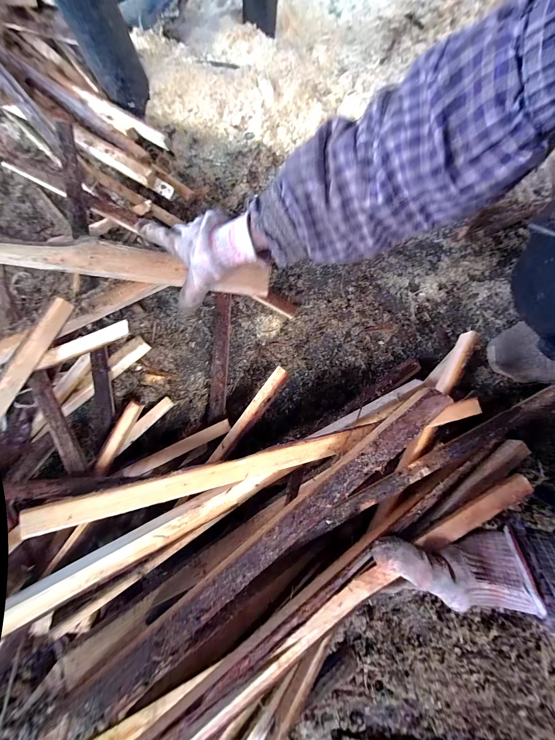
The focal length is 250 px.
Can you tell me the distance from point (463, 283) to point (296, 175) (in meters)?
0.316

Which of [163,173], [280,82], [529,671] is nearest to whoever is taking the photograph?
[529,671]

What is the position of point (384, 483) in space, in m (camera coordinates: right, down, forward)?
(0.114, 0.121, 0.268)

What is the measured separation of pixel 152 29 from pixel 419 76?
22.44 inches

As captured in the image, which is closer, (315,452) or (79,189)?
(315,452)

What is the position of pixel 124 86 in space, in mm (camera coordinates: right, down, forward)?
(-241, -446, 396)

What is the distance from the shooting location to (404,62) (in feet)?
1.601

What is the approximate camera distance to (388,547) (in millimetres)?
228

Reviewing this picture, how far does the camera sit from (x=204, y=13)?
1.693 feet

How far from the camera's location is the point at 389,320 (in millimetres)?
385

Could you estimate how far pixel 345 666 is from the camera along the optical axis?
29.0cm

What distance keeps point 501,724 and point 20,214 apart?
0.924 metres

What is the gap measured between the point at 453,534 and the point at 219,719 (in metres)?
0.262

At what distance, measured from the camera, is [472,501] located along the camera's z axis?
0.256 m

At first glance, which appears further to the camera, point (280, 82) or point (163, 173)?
point (280, 82)

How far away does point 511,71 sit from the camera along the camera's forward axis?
0.443 ft

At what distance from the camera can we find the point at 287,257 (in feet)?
0.950

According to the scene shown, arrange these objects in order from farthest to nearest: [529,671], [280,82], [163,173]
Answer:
[280,82]
[163,173]
[529,671]

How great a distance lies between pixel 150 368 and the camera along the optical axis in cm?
38.5

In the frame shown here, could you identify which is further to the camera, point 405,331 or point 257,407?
point 405,331

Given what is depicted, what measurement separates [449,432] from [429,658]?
262 millimetres

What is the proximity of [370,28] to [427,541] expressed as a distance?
908 millimetres

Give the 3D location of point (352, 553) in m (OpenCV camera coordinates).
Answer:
(0.072, 0.178, 0.243)
